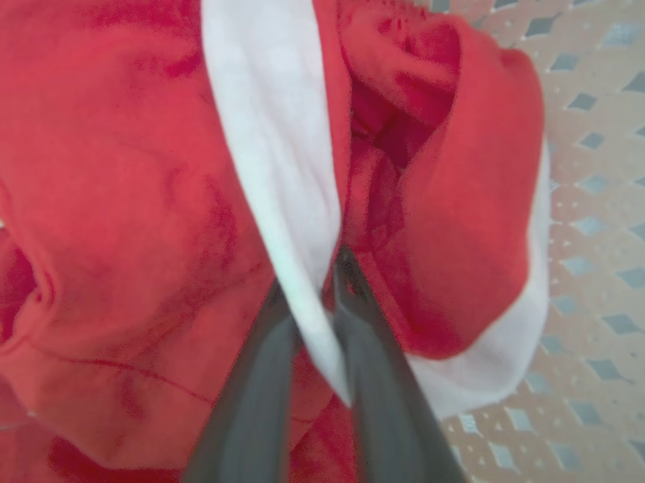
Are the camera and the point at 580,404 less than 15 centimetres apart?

Yes

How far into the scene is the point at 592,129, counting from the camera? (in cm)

About 8.1 centimetres

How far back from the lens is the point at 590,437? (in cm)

About 7.3 centimetres

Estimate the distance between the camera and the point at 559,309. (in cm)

About 8.7 centimetres

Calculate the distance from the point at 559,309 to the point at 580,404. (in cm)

About 2.4 centimetres

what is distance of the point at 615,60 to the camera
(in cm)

About 7.1 centimetres

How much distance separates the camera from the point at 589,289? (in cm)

About 8.2 centimetres

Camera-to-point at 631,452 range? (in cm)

About 6.5 centimetres

